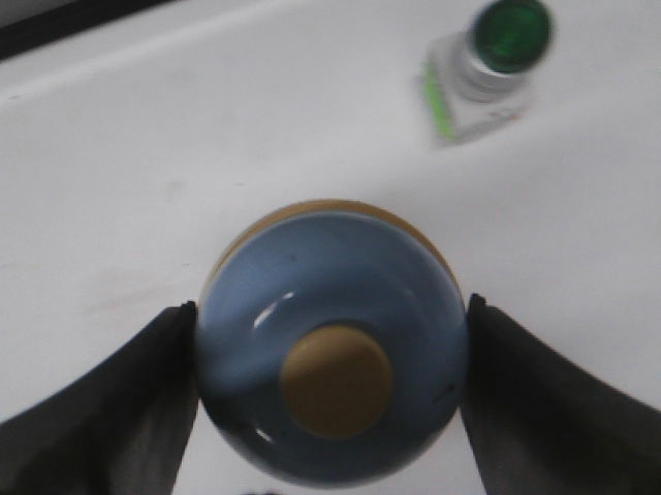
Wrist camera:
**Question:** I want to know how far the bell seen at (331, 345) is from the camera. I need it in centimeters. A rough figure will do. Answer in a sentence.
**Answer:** The distance from the camera to the bell seen at (331, 345) is 9 cm.

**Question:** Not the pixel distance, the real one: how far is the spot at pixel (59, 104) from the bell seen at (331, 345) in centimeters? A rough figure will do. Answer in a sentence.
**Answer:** In the real scene, the spot at pixel (59, 104) and the bell seen at (331, 345) are separated by 21 cm, point to point.

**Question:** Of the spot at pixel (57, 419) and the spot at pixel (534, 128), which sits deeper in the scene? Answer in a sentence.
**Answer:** In this photo, of the spot at pixel (57, 419) and the spot at pixel (534, 128), the more distant one is the spot at pixel (534, 128).

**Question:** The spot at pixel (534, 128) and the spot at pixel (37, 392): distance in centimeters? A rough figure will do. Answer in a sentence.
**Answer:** The Euclidean distance from the spot at pixel (534, 128) to the spot at pixel (37, 392) measures 25 cm.

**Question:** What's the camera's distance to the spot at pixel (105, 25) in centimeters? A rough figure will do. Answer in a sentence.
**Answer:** The spot at pixel (105, 25) has a depth from the camera of 24 cm.

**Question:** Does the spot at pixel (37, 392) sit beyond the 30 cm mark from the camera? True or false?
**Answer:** False

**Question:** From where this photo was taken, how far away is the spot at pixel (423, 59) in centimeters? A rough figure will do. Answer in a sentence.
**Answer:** The camera depth at the spot at pixel (423, 59) is 24 cm.

